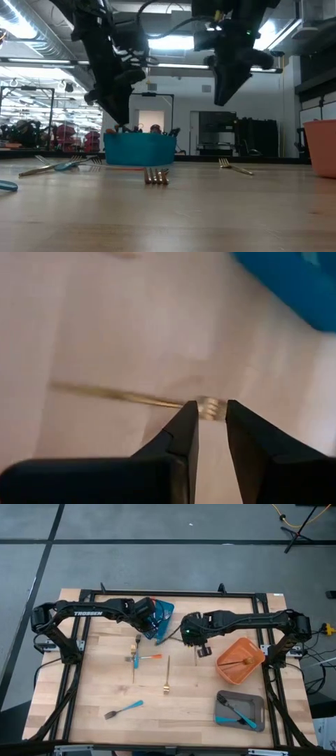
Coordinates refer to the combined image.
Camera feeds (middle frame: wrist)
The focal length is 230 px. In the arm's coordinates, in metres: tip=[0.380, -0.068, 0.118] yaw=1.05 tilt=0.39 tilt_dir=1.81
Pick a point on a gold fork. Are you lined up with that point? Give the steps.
Gold fork: at (119, 394)
Going straight down, the gripper lands at: (162, 384)
Gap right in the picture ≈ -0.042 m
Gap up in the picture ≈ -0.009 m
Picture right, in the arm's axes = (cos(yaw), sin(yaw)) = (cos(1.05), sin(1.05)) = (0.498, 0.867)
Picture up, in the arm's axes = (-sin(yaw), cos(yaw)) = (-0.867, 0.498)
Move = gap right × picture right + gap up × picture up = -0.042 × (0.498, 0.867) + (-0.009) × (-0.867, 0.498) = (-0.013, -0.041) m
Goal = tip + move = (0.380, -0.068) + (-0.013, -0.041) = (0.367, -0.109) m
Distance to move = √((-0.013)² + (-0.041)²) = 0.043 m
Lined up (within 0.02 m)? 0.043 ≥ 0.02, so no
